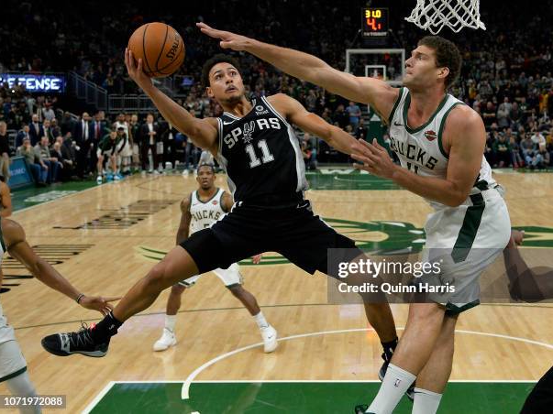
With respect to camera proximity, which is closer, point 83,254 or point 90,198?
point 83,254

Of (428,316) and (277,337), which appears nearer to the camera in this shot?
(428,316)

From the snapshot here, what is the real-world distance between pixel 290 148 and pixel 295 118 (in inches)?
9.0

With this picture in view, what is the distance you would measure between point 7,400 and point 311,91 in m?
21.8

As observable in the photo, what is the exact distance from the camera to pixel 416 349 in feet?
12.9

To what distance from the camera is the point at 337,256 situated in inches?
179

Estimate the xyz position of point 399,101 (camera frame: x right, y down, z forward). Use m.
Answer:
(0.70, -0.60, 4.23)

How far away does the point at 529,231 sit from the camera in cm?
1246

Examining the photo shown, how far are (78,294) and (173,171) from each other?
1909cm

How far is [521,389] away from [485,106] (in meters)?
20.7

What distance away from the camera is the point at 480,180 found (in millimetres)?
4171

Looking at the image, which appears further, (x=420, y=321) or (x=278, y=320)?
(x=278, y=320)

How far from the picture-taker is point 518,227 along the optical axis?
1279cm

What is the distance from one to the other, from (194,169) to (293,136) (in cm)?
1898

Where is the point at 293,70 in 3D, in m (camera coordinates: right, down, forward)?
(0.10, -0.81, 4.41)

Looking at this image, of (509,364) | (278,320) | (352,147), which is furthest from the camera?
(278,320)

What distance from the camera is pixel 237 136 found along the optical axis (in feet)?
15.6

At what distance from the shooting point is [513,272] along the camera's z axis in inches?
196

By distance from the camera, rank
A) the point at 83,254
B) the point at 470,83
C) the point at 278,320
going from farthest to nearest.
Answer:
the point at 470,83 → the point at 83,254 → the point at 278,320

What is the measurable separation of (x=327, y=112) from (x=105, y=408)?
786 inches

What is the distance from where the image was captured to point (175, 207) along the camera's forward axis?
1584 centimetres

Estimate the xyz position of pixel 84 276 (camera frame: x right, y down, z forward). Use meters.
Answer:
(-2.55, 0.92, 9.90)

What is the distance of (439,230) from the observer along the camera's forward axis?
4.21 meters
